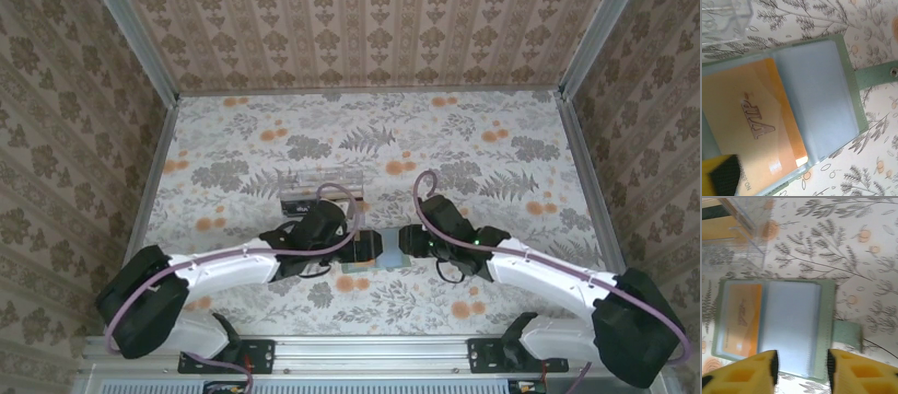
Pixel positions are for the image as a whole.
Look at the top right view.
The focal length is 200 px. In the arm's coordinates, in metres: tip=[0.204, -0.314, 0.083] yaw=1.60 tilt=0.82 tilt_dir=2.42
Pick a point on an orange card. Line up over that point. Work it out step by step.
Orange card: pixel (743, 116)
Spot straight below the gripper: (774, 146)
Offset right in the picture ~ -0.022 m
Offset up in the picture ~ 0.023 m
Picture right, in the arm's axes = (cos(yaw), sin(yaw)) = (cos(1.60), sin(1.60)) = (-0.029, 1.000)
Picture up, in the arm's axes = (-sin(yaw), cos(yaw)) = (-1.000, -0.029)
Move = offset right * picture right + offset up * picture up = -0.022 * (-0.029, 1.000) + 0.023 * (-1.000, -0.029) = (-0.022, -0.023) m
Goal = tip + move = (0.204, -0.314) + (-0.022, -0.023) = (0.182, -0.337) m
Length of the move = sqrt((-0.022)**2 + (-0.023)**2) = 0.032 m
Lined up before the move (within 0.02 m)? 0.032 >= 0.02, so no
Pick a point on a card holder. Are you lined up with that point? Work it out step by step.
Card holder: pixel (817, 96)
Spot straight below the gripper: (774, 146)
Offset right in the picture ~ 0.039 m
Offset up in the picture ~ 0.039 m
Picture right, in the arm's axes = (cos(yaw), sin(yaw)) = (cos(1.60), sin(1.60)) = (-0.029, 1.000)
Picture up, in the arm's axes = (-sin(yaw), cos(yaw)) = (-1.000, -0.029)
Move = offset right * picture right + offset up * picture up = 0.039 * (-0.029, 1.000) + 0.039 * (-1.000, -0.029) = (-0.040, 0.038) m
Goal = tip + move = (0.204, -0.314) + (-0.040, 0.038) = (0.164, -0.276) m
Length of the move = sqrt((-0.040)**2 + 0.038**2) = 0.055 m
Lined up (within 0.02 m)? 0.055 >= 0.02, so no
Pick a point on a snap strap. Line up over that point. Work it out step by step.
Snap strap: pixel (882, 73)
Spot straight below the gripper: (774, 146)
Offset right in the picture ~ 0.130 m
Offset up in the picture ~ 0.067 m
Picture right, in the arm's axes = (cos(yaw), sin(yaw)) = (cos(1.60), sin(1.60)) = (-0.029, 1.000)
Picture up, in the arm's axes = (-sin(yaw), cos(yaw)) = (-1.000, -0.029)
Move = offset right * picture right + offset up * picture up = 0.130 * (-0.029, 1.000) + 0.067 * (-1.000, -0.029) = (-0.071, 0.128) m
Goal = tip + move = (0.204, -0.314) + (-0.071, 0.128) = (0.133, -0.186) m
Length of the move = sqrt((-0.071)**2 + 0.128**2) = 0.146 m
Lined up before the move (within 0.02 m)? 0.146 >= 0.02, so no
